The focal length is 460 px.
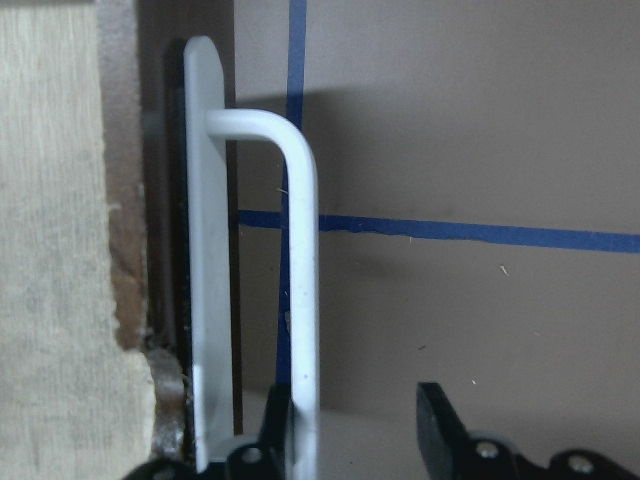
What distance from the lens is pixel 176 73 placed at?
12.4cm

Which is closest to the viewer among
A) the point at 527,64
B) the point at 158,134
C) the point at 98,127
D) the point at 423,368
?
the point at 158,134

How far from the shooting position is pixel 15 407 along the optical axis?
193mm

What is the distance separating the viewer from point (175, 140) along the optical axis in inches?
4.89

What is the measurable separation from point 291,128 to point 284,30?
0.163 meters

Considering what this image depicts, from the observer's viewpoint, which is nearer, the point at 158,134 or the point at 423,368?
the point at 158,134

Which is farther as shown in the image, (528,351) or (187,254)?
(528,351)

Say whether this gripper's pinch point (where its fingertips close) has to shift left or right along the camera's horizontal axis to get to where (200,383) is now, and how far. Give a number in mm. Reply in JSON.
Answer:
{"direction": "left", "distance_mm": 47}

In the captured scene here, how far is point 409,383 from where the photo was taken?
0.269 meters

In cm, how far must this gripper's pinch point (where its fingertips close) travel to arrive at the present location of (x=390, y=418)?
12.6

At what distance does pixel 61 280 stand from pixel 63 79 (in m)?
0.079

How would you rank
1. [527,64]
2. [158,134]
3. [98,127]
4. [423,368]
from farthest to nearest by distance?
[423,368] → [527,64] → [98,127] → [158,134]

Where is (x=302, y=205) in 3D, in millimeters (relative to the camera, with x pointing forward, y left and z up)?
(134, 7, 9)

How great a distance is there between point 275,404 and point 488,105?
7.57 inches

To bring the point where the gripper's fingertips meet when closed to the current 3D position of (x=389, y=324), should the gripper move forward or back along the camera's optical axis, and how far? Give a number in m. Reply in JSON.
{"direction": "forward", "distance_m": 0.110}

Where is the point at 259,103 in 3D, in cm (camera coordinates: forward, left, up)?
(27.7, 4.0, 8.0)

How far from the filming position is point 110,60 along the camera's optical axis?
110 mm

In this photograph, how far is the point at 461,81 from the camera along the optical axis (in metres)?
0.250

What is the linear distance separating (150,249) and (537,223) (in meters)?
0.206

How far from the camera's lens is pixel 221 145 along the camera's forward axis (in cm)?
14.2

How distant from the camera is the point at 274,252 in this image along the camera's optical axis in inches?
11.11

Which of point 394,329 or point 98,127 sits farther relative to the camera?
point 394,329

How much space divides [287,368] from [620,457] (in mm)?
190

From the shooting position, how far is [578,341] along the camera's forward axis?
247 millimetres

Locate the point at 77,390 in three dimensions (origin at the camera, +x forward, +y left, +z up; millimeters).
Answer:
(189, 102, -63)

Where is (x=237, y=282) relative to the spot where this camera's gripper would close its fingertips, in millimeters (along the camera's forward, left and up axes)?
(3, 42, 44)

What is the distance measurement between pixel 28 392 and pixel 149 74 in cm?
15.4
